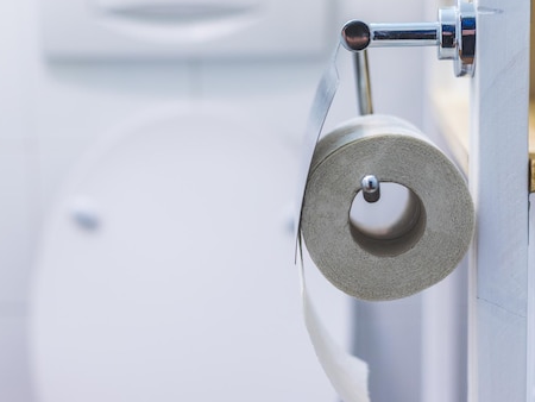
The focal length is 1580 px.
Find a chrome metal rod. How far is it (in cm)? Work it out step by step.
Pixel: (404, 35)
Edge pixels: (370, 35), (439, 33)
Size in pixels = sqrt((439 - 370)^2 + (35 - 33)^2) = 69 px
Actual size: about 3.8 cm
Depth = focal length * actual size / size in pixels = 1580 * 3.8 / 69 = 87.0 cm
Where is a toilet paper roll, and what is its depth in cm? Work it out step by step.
Pixel: (409, 234)
Edge pixels: (354, 120), (411, 294)
Size in pixels = sqrt((411 - 354)^2 + (294 - 120)^2) = 183 px
Actual size: about 10.1 cm
Depth = focal length * actual size / size in pixels = 1580 * 10.1 / 183 = 87.2 cm
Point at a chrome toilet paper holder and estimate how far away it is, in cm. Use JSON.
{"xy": [413, 33], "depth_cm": 87.3}
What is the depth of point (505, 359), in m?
0.853
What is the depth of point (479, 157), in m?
0.836
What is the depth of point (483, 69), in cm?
82.7
